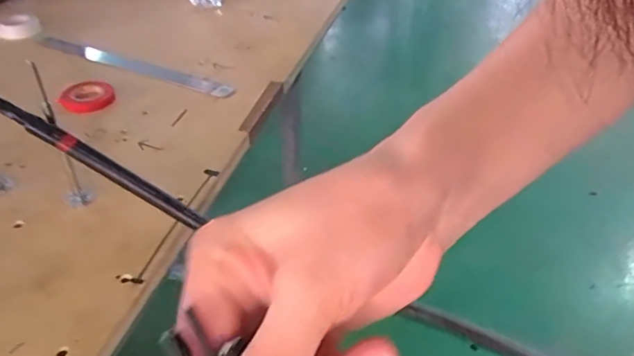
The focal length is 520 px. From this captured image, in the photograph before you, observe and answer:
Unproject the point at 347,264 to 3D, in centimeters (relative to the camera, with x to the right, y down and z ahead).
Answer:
(1.0, 2.9, 17.1)

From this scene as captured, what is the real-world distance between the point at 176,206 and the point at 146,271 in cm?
5.5

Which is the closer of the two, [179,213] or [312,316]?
[312,316]

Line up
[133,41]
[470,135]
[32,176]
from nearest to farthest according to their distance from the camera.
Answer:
[470,135], [32,176], [133,41]

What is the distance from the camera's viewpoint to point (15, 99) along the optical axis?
2.769ft

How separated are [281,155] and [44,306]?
0.52 metres

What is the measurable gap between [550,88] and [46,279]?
1.200 ft

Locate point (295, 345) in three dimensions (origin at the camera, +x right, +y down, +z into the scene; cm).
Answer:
(-0.7, 5.3, 16.5)

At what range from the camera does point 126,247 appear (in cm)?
41.8

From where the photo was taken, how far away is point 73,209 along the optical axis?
453 mm

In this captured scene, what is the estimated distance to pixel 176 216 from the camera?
42.1cm

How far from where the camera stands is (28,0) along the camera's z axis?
945 millimetres

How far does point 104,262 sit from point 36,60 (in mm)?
496

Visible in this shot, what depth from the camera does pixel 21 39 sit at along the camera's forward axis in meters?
0.77

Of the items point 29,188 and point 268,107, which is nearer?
point 29,188

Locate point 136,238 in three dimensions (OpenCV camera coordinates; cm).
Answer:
(-14.7, 5.0, 42.4)

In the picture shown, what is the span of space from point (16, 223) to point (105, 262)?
0.328 ft

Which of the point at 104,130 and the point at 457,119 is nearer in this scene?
the point at 457,119

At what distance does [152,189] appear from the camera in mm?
404

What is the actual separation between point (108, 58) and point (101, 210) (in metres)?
0.35

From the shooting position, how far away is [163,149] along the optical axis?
0.53 meters

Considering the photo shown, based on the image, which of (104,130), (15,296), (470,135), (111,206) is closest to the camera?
(470,135)

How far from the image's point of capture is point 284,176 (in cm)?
87.1
